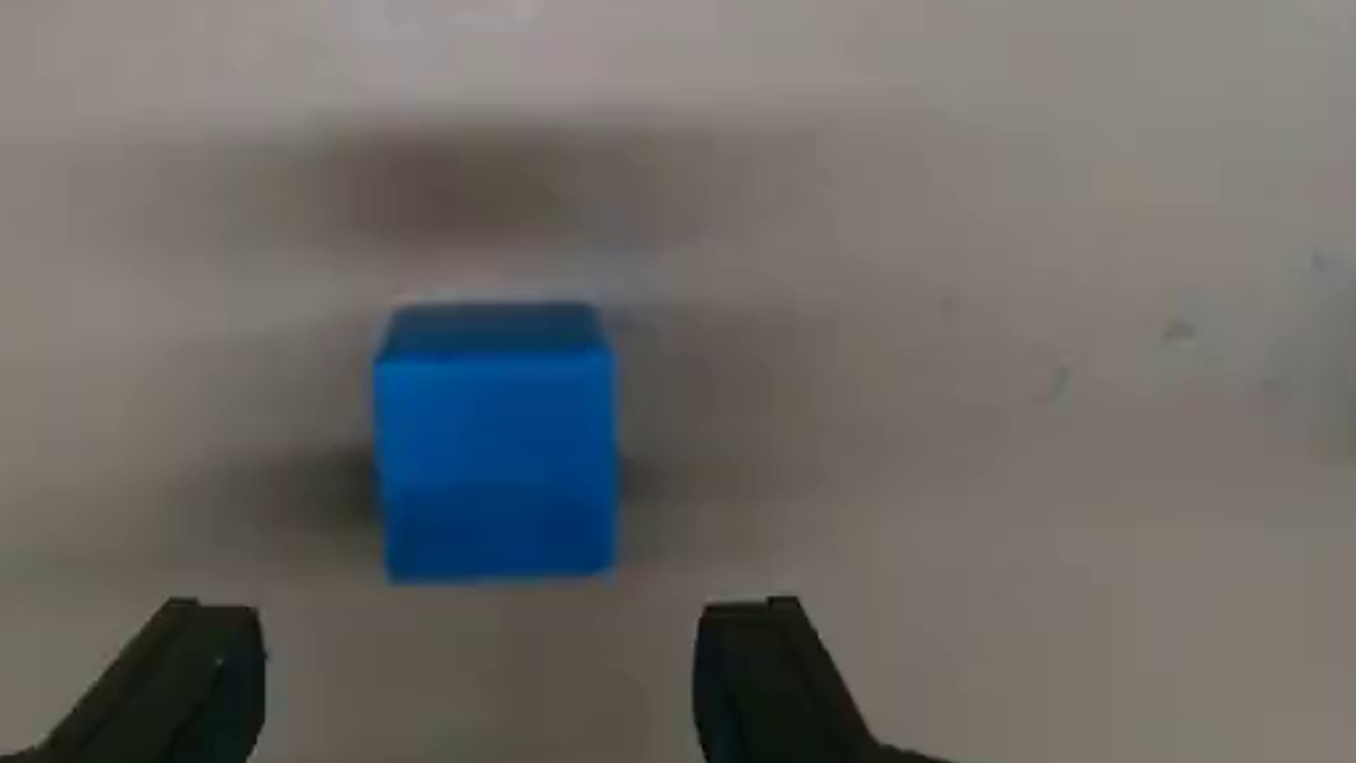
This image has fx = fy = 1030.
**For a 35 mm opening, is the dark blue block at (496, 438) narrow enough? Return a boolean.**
False

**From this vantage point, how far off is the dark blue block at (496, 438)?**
Approx. 0.208 m

